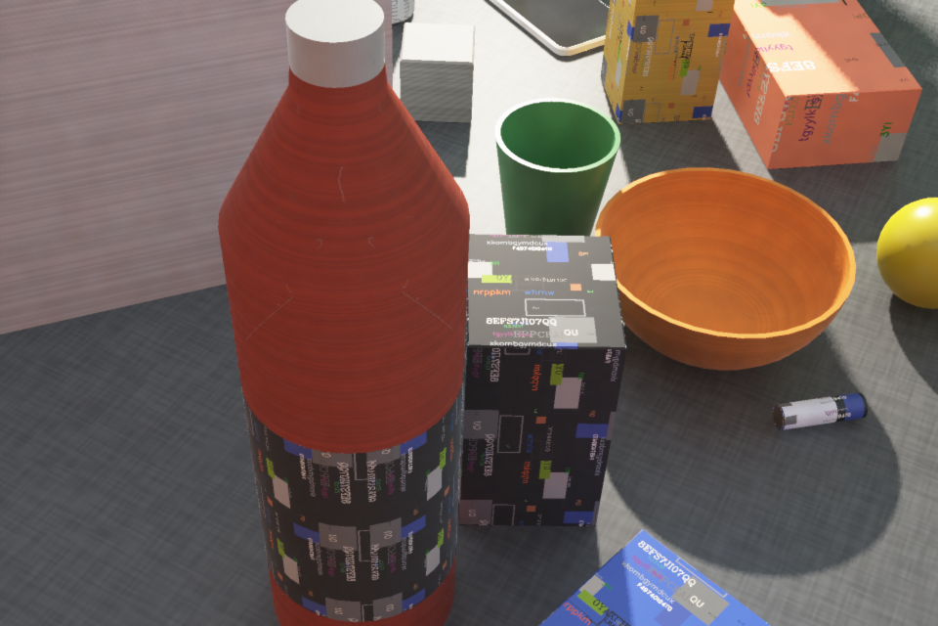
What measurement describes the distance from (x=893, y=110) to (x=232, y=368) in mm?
474

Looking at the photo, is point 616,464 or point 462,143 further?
point 462,143

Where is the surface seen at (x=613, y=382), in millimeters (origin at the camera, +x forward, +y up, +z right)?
(538, -31, 64)

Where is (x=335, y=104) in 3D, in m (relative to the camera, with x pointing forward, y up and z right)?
(0.371, 0.064, -0.041)

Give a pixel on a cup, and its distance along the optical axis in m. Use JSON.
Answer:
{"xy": [555, 147], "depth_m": 0.762}

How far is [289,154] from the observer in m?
0.382

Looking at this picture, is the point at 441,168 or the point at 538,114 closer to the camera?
the point at 441,168

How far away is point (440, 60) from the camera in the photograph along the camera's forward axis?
0.829 meters

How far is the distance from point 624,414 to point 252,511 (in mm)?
210

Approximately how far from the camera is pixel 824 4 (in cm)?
88.1

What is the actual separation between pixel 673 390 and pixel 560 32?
0.372 m

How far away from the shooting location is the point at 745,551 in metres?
0.606

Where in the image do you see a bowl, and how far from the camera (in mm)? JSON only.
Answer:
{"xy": [725, 266], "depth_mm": 746}

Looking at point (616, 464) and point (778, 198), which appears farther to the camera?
point (778, 198)

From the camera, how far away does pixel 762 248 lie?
0.739m

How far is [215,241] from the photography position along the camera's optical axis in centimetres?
71.0

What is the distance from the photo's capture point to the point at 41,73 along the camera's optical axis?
600mm

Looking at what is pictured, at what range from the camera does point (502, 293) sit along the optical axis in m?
0.545

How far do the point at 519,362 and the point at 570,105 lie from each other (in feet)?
0.874
